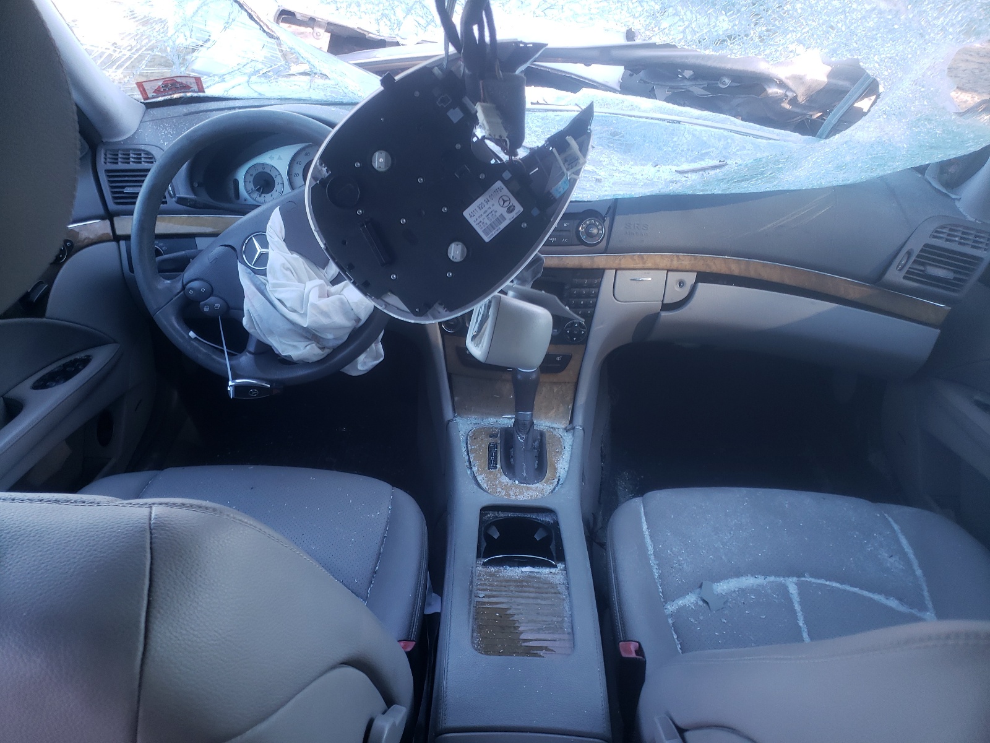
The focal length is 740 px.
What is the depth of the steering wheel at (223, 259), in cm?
108.1
